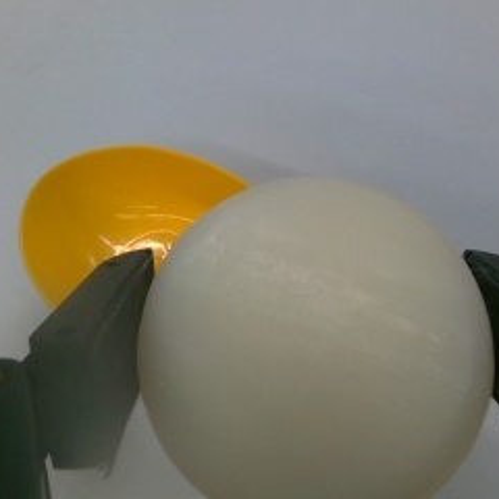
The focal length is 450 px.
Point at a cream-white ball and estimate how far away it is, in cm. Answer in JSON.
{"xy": [319, 369], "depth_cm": 6.6}
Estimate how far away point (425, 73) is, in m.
0.236
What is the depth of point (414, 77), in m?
0.236
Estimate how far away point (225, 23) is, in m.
0.274
